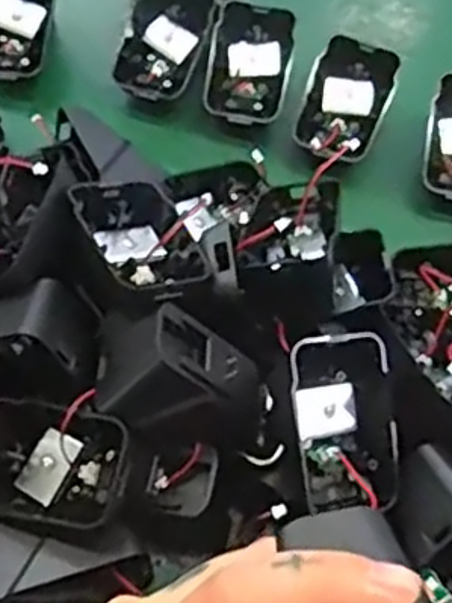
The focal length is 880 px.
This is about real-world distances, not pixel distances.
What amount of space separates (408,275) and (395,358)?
8.1 centimetres

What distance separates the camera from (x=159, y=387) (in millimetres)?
367

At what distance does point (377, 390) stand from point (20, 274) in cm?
15.6

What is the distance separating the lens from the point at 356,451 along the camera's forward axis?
0.365m

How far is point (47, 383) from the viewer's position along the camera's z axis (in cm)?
39.7

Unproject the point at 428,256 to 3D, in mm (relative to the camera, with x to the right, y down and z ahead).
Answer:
(100, -22, 428)

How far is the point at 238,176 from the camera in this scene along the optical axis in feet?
1.460

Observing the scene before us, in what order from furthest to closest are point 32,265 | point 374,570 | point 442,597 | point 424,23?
point 424,23 > point 32,265 > point 442,597 > point 374,570

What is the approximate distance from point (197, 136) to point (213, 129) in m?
0.010

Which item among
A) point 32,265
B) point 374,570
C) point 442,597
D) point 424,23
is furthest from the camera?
point 424,23

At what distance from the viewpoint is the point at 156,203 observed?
403 millimetres

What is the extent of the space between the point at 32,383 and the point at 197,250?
94mm

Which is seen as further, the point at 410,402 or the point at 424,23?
the point at 424,23

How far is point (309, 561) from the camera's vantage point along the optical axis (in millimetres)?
215

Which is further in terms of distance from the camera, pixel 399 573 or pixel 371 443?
pixel 371 443

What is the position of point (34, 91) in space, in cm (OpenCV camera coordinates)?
(-11.0, -12.1, 50.4)

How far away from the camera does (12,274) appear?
370 millimetres

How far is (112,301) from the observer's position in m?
0.384

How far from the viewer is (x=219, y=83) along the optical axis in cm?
48.5

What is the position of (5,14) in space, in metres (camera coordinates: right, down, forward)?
(-0.125, -0.163, 0.496)

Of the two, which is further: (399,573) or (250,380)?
(250,380)

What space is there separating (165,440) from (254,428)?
0.039m

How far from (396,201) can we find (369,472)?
0.193 metres
